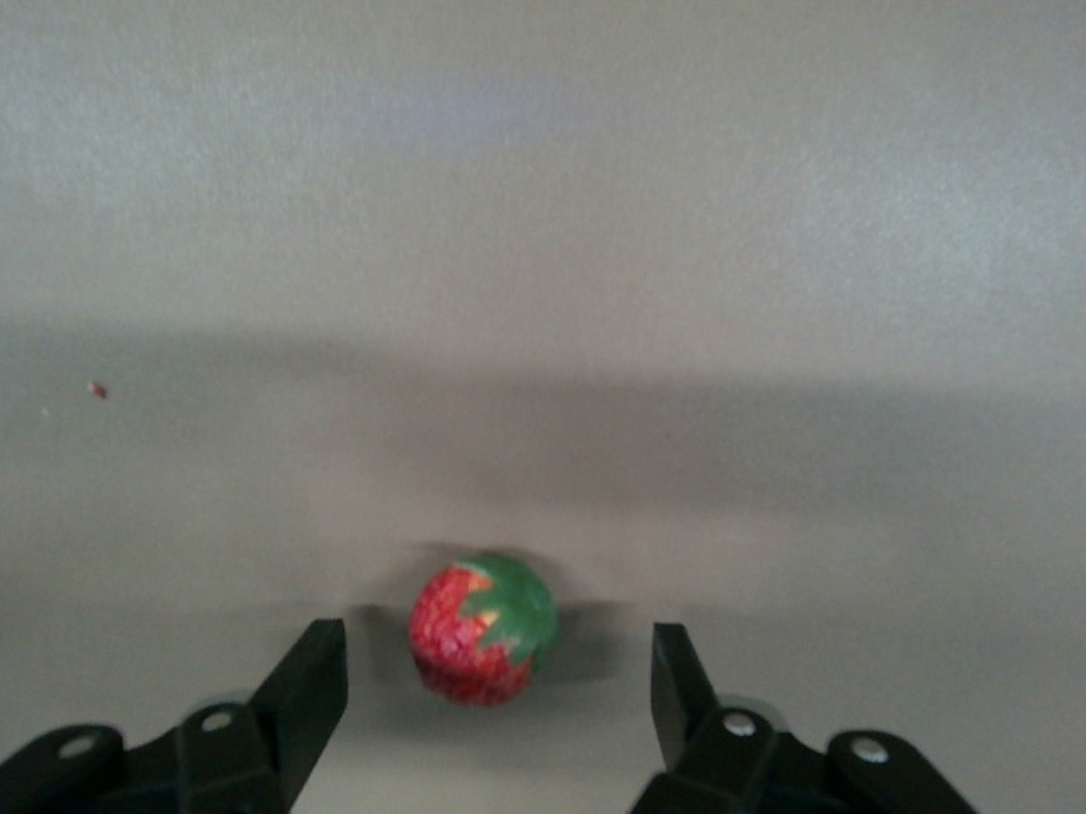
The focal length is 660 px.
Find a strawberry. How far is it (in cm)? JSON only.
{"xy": [484, 618], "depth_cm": 14.0}
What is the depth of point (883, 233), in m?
0.149
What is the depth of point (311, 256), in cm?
14.3
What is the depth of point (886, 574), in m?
0.165
